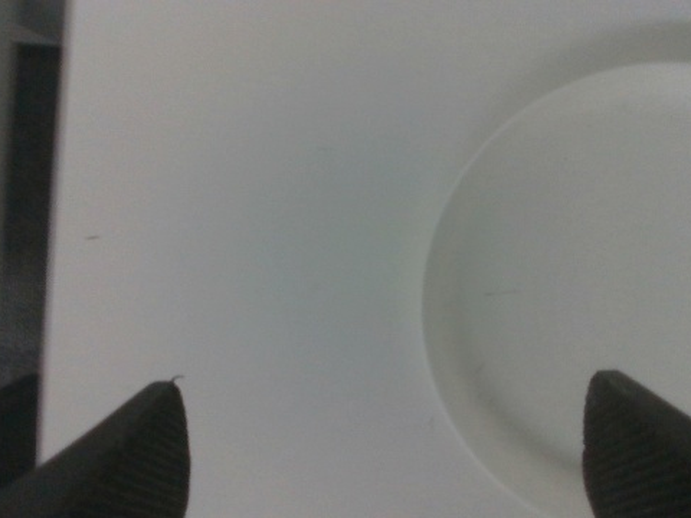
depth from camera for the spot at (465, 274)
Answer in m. Approx. 0.274 meters.
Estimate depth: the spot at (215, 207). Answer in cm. Approx. 28.1 centimeters.
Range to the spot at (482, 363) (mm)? Approx. 275 millimeters.
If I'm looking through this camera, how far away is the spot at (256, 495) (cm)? Approx. 28.4 centimeters.
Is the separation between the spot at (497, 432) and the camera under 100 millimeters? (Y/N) N.
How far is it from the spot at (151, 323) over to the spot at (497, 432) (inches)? Approx. 6.1 inches.
